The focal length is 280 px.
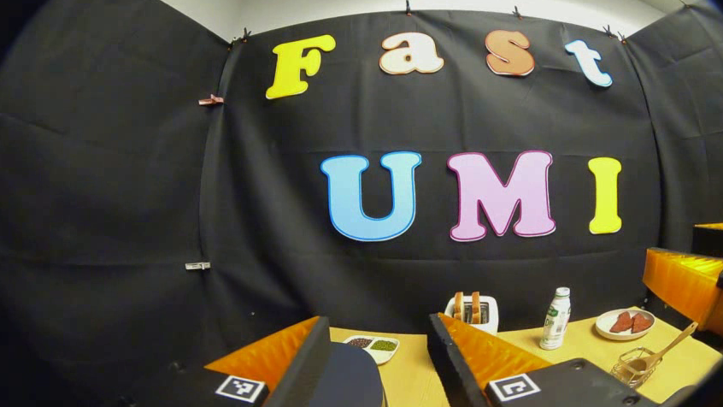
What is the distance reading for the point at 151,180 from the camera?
743 millimetres

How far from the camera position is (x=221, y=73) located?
3.312 feet

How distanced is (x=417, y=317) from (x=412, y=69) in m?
0.999

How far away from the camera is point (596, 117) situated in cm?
67.7

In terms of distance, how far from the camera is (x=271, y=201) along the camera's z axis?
935 mm

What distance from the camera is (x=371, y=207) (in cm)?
88.8

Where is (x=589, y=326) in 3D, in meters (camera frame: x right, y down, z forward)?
(0.701, 0.456, 0.550)

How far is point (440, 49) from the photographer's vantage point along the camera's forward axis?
85.9 cm

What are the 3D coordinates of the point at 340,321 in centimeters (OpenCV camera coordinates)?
(-7.7, 46.6, 87.4)

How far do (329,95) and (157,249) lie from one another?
0.898 metres

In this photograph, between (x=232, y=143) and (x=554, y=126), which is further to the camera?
(x=232, y=143)

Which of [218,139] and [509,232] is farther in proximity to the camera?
[218,139]

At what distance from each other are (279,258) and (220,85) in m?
0.897

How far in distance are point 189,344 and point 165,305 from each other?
0.220 m

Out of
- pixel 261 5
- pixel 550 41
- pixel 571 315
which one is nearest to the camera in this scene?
pixel 571 315

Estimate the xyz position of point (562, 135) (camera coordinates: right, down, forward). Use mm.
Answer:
(699, -261, 738)

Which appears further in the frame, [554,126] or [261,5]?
[261,5]

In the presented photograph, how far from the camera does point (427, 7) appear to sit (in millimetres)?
904

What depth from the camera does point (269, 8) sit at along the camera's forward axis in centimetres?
114.2

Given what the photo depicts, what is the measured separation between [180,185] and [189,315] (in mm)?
577

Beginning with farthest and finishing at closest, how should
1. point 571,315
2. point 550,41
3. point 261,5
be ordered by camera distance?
point 261,5 → point 550,41 → point 571,315

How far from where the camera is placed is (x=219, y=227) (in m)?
0.983

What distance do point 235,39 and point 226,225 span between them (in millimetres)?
1023
